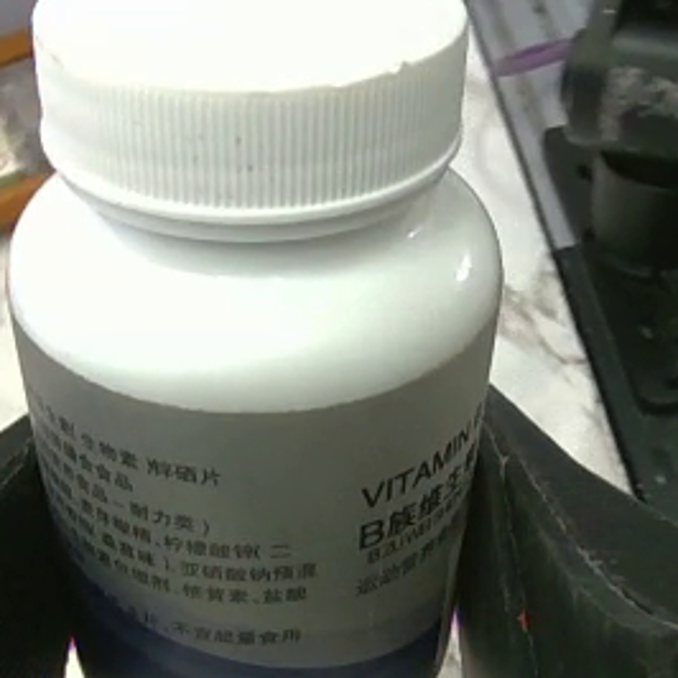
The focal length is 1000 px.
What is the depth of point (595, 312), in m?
0.47
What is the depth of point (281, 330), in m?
0.08
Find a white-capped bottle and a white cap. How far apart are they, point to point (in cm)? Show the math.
White-capped bottle: pixel (256, 276), depth ≈ 8.4 cm
White cap: pixel (223, 80), depth ≈ 7.5 cm
Gap across the image ≈ 1.5 cm
Depth gap = 8.4 - 7.5 = 0.9 cm
Straight-line distance = √(gap across the image² + depth gap²) = √(1.5² + 0.9²) = 1.7 cm
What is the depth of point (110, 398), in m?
0.09
